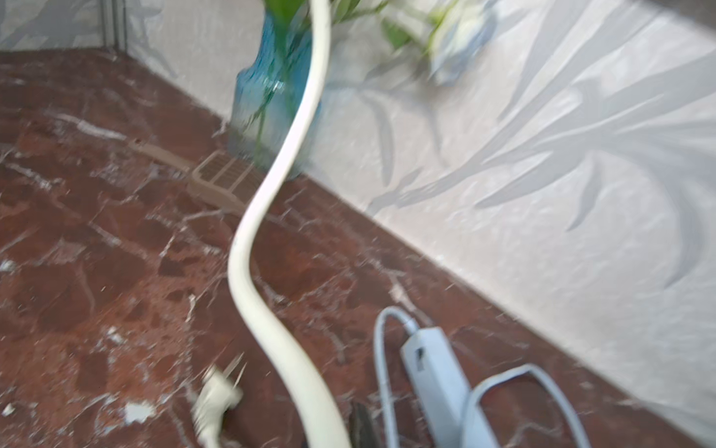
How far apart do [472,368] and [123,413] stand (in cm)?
34.6

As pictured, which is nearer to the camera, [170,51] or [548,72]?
[548,72]

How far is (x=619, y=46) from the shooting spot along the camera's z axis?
36.7 cm

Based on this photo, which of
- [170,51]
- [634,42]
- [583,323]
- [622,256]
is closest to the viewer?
[634,42]

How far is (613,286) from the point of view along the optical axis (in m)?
0.464

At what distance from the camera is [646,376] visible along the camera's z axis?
49.1 cm

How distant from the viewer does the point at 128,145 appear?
429mm

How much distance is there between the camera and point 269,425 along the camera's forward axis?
0.266 metres

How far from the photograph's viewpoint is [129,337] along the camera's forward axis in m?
0.268

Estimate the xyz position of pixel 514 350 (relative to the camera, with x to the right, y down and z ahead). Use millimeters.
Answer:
(202, 154, 443)

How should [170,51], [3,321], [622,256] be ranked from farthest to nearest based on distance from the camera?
[170,51]
[622,256]
[3,321]

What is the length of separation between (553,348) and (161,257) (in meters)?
0.511

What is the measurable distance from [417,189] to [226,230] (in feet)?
0.938

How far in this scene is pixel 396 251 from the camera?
0.492m

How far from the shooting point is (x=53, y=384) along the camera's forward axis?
0.743ft

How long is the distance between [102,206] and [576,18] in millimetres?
548

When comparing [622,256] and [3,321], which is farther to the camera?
[622,256]

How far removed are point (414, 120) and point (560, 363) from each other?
365mm

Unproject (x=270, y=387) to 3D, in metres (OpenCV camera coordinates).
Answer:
(-0.078, 0.134, 0.286)

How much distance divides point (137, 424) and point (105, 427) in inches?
0.79

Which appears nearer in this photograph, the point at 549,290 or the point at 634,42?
the point at 634,42

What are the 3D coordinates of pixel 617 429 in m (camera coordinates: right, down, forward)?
(0.310, 0.229, 0.416)

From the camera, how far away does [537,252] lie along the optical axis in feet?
1.591
